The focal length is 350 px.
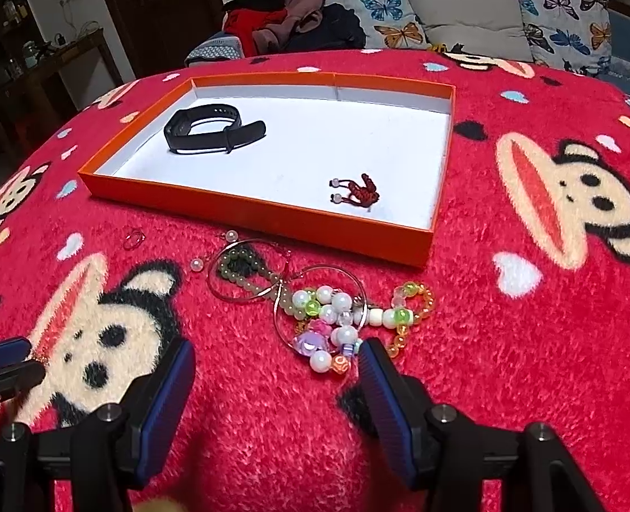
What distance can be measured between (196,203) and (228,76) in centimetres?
21.4

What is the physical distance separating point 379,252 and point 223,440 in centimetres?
12.4

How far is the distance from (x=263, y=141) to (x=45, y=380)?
25.5 centimetres

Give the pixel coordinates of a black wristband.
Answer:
(210, 129)

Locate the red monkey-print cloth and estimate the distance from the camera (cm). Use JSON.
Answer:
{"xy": [562, 312], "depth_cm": 15.5}

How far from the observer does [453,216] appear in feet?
0.694

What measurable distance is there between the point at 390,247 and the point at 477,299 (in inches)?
2.18

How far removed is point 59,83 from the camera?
2127mm

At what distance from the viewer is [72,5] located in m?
1.604

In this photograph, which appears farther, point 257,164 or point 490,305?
point 257,164

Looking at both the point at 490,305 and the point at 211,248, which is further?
the point at 211,248

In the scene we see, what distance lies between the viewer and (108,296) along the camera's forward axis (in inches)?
7.82

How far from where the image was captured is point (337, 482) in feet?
0.392

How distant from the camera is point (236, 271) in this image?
0.202 metres

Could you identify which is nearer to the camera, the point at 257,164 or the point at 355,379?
the point at 355,379

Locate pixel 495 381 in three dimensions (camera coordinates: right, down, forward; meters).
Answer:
(0.086, 0.058, 0.140)

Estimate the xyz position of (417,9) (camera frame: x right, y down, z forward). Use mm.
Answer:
(529, -1180, 1324)

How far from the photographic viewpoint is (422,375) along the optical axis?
5.86 inches

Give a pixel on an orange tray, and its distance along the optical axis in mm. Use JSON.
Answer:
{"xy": [425, 242], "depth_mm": 170}

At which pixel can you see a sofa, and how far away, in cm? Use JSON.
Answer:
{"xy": [467, 22], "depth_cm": 128.3}

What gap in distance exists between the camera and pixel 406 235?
170 millimetres
